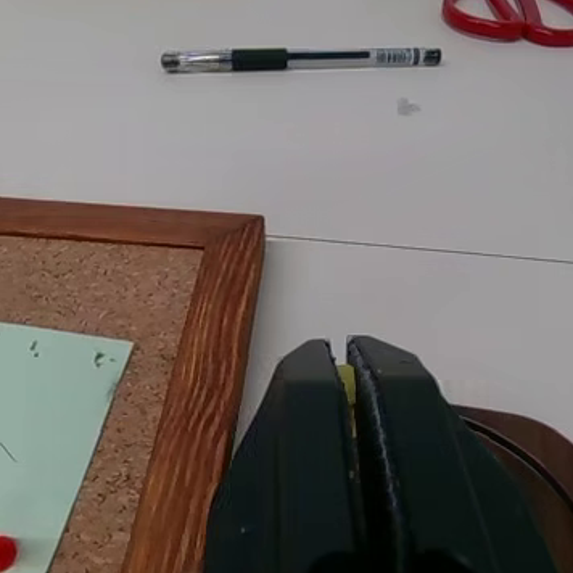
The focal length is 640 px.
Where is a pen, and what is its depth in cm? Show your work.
Pixel: (256, 60)
Opposite edges: (161, 62), (440, 54)
Span in the image = √((440 − 161)² + (62 − 54)²) = 279 px
Physical span ≈ 14.8 cm
Distance from the camera = focal length × physical span / span in the image = 640 × 14.8 / 279 = 33.9 cm
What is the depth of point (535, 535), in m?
0.060
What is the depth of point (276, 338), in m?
0.197
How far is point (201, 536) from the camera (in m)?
0.140
